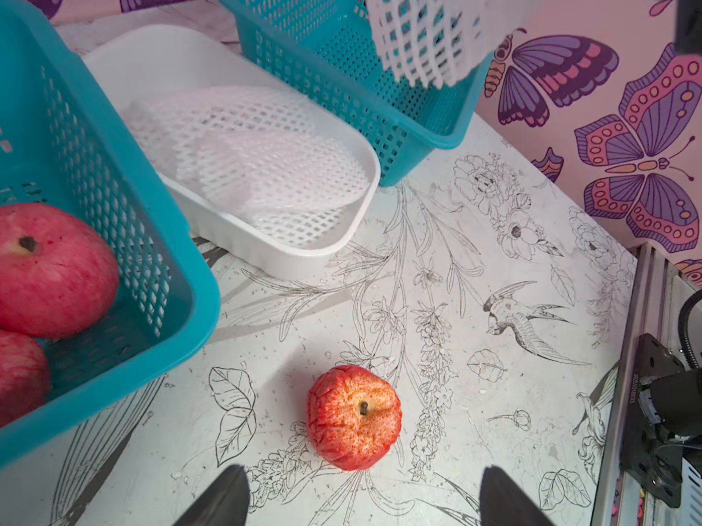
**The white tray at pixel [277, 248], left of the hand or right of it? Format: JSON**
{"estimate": "left"}

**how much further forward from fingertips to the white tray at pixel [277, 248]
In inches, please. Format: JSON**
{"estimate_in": 7.0}

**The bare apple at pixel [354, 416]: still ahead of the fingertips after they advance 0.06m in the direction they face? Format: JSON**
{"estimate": true}

